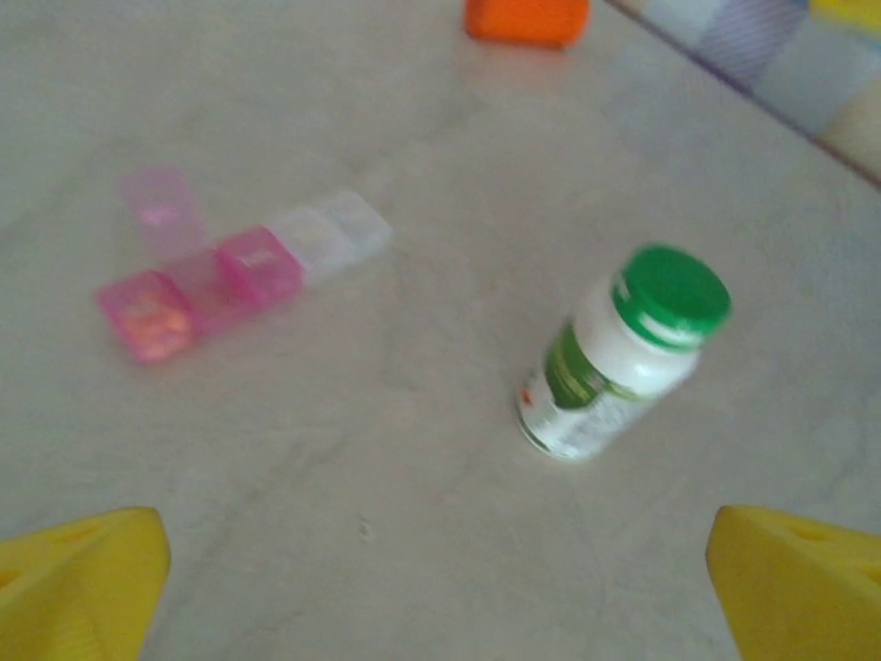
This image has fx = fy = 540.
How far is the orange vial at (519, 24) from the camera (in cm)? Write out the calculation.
Physical span ≈ 11.5 cm
Opposite edges: (465, 24), (585, 24)
Apparent span = 585 - 465 = 120 px
Distance from the camera = focal length * physical span / apparent span = 540 * 11.5 / 120 = 51.8 cm
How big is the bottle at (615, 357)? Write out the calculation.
Physical span ≈ 11.0 cm
Opposite edges: (532, 441), (707, 266)
Apparent span = sqrt((707 - 532)^2 + (441 - 266)^2) = 247 px
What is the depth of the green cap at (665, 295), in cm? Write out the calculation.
Physical span ≈ 3.8 cm
Opposite edges: (627, 264), (713, 333)
Apparent span = sqrt((713 - 627)^2 + (333 - 264)^2) = 110 px
Distance from the camera = focal length * physical span / apparent span = 540 * 3.8 / 110 = 18.7 cm
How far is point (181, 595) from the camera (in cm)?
19.4
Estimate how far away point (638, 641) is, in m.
0.22
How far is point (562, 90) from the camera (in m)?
0.49
